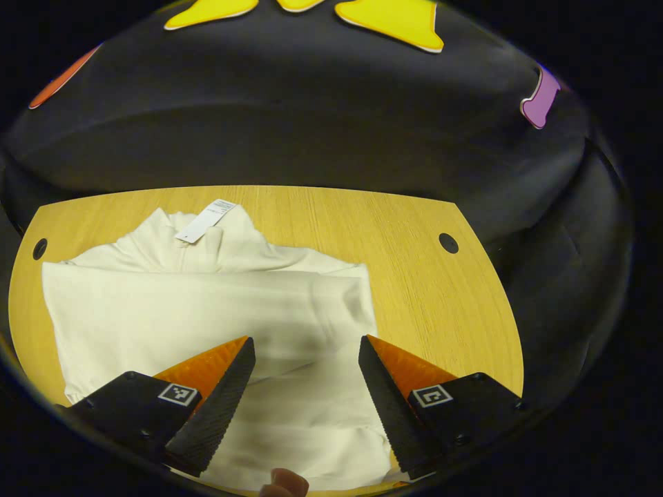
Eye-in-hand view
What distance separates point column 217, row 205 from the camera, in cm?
approximately 28.2 centimeters
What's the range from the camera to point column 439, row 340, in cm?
approximately 27.2 centimeters
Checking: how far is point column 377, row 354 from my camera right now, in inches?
approximately 4.5 inches
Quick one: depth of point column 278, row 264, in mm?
approximately 243 millimeters
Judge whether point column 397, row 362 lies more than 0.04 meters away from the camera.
yes
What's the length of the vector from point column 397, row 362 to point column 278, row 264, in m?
approximately 0.178 meters
